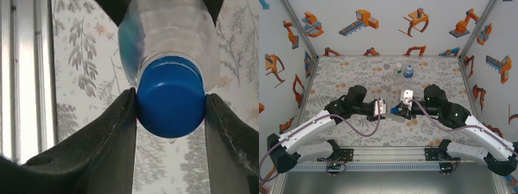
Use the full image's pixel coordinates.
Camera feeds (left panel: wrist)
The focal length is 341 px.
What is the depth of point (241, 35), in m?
0.492
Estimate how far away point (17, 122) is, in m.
0.407
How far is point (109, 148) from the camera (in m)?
0.085
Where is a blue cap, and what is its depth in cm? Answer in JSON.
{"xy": [171, 91], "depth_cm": 13.8}
